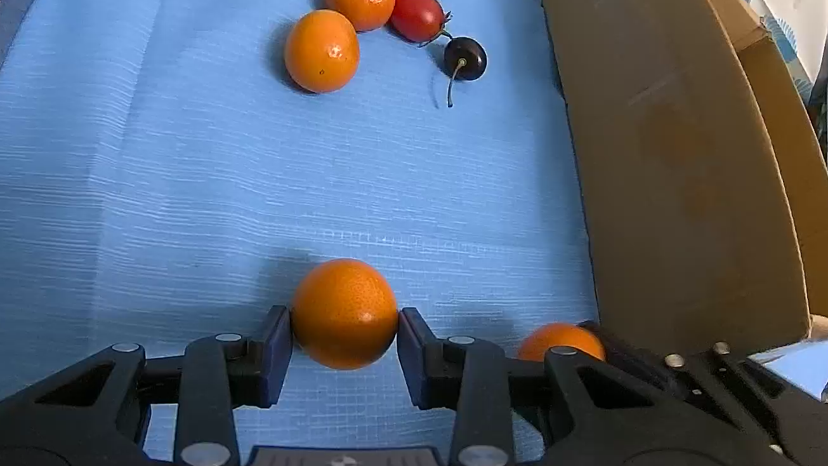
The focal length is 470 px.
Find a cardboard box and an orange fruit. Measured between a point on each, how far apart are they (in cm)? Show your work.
Cardboard box: at (714, 228), depth ≈ 19.0 cm
Orange fruit: at (344, 313), depth ≈ 14.2 cm
Offset in the image plane ≈ 19.3 cm
Depth offset = 19.0 − 14.2 = 4.8 cm
Straight-line distance = √(offset in the image plane² + depth offset²) = √(19.3² + 4.8²) = 19.9 cm
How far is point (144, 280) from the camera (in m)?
0.16
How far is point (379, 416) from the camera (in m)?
0.18
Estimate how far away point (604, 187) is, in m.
0.27
